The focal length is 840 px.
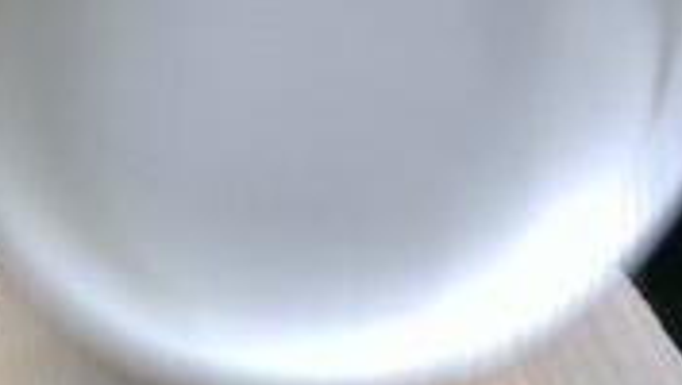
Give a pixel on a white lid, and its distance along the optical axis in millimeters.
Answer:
(325, 13), 77 millimeters

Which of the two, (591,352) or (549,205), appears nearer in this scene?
(549,205)

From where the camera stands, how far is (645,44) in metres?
0.08

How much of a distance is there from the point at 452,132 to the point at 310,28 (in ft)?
0.06

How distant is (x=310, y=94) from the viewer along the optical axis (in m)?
0.08

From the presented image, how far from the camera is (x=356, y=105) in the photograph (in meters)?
0.08

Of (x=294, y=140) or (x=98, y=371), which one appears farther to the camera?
(x=98, y=371)

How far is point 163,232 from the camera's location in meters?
0.08

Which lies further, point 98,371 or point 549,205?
point 98,371

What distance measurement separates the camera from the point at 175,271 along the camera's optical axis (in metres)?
0.08

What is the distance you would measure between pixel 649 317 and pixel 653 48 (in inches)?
6.46

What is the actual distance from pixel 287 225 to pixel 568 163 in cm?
2.7

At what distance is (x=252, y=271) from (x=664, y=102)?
41mm

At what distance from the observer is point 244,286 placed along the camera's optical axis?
0.261ft

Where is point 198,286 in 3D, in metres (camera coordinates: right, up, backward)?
(-0.014, -0.009, -0.079)

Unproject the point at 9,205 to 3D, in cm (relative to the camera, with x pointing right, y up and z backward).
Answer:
(-3.0, -0.1, -7.2)

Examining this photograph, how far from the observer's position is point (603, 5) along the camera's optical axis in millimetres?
79

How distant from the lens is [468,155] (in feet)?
0.27
